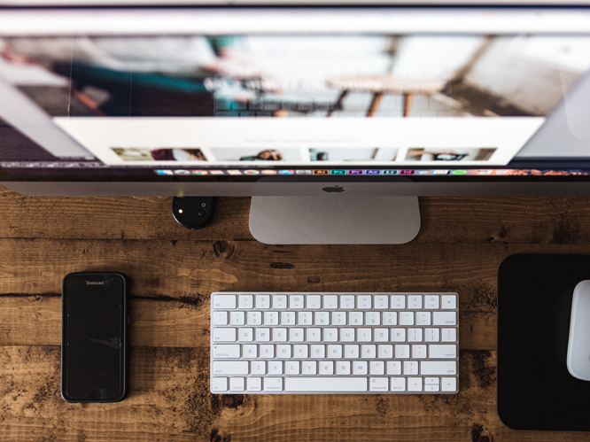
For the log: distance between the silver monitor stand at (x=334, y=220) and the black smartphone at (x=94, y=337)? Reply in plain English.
Roughly 30.8 centimetres in a straight line.
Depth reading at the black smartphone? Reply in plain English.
Close to 55.6 centimetres.
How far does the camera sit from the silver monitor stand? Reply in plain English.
I'd estimate 55.9 centimetres.
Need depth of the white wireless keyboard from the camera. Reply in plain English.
The depth is 54.9 centimetres.
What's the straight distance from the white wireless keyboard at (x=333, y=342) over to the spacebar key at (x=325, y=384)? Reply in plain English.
That's roughly 4.9 centimetres.
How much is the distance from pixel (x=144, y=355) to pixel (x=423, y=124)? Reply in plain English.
About 41.8 centimetres, straight-line.
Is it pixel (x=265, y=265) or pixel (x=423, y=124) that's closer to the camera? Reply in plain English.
That's pixel (x=423, y=124).
